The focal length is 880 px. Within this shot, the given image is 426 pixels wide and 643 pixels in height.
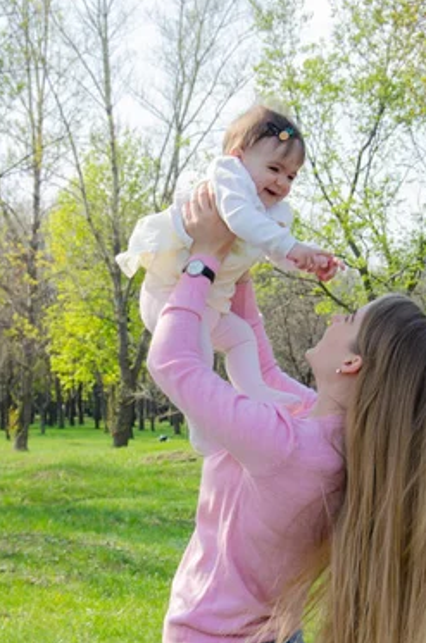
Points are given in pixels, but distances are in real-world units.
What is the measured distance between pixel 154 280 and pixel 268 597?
107 centimetres

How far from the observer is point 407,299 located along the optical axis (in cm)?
209

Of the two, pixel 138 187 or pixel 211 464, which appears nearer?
pixel 211 464

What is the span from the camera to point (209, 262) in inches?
87.4

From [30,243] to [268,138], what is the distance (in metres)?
23.0

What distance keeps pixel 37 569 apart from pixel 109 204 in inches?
818

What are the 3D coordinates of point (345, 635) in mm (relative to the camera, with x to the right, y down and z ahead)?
(309, 731, 2025)

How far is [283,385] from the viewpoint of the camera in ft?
9.23

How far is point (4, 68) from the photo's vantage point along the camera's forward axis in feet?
47.8

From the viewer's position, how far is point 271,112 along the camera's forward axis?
318 cm

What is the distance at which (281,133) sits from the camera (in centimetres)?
314

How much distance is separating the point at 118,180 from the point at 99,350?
6.17m

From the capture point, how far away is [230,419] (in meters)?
1.90

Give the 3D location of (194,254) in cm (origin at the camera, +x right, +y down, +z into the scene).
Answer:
(-5, -18, 240)

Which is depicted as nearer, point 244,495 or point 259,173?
point 244,495

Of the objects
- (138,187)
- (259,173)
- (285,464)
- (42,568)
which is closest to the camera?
(285,464)

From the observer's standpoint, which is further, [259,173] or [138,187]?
[138,187]

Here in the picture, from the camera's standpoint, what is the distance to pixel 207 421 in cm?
191

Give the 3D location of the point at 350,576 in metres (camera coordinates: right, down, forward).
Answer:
(0.31, 0.58, 1.98)

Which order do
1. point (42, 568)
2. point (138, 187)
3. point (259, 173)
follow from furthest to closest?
point (138, 187), point (42, 568), point (259, 173)

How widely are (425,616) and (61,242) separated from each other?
2950 centimetres

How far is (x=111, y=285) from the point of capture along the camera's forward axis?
3014cm

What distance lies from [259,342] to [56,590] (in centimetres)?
695
